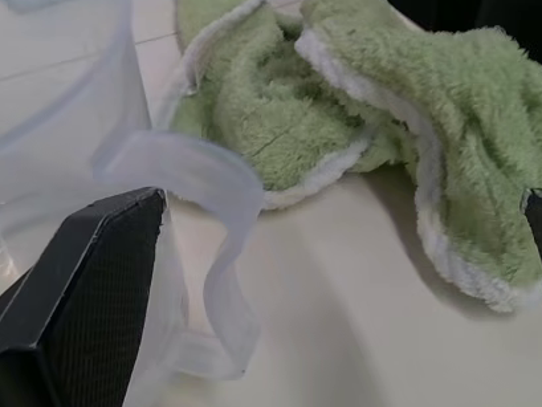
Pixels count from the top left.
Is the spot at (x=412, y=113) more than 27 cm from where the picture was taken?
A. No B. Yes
A
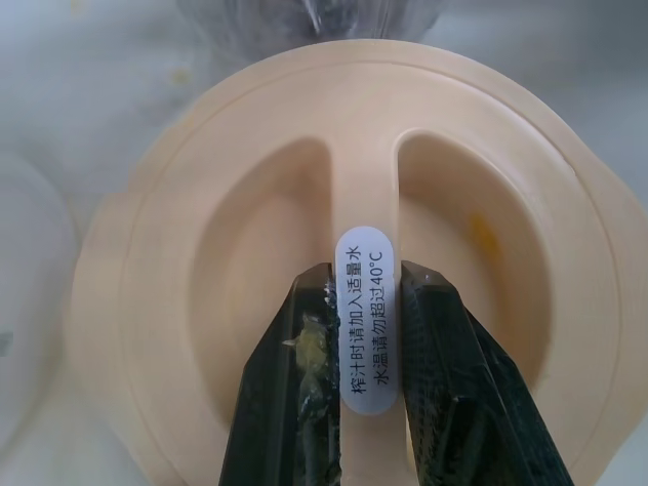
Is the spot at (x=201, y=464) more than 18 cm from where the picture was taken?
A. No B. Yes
A
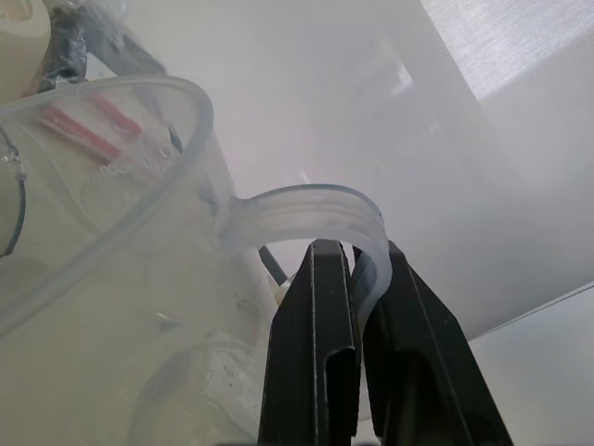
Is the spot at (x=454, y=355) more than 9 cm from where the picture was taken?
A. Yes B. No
B
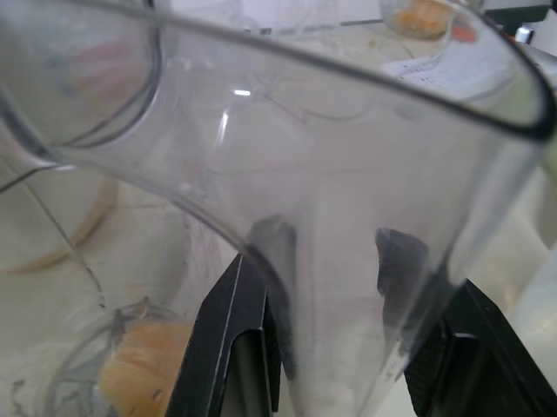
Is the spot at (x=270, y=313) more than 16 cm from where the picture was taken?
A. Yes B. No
B
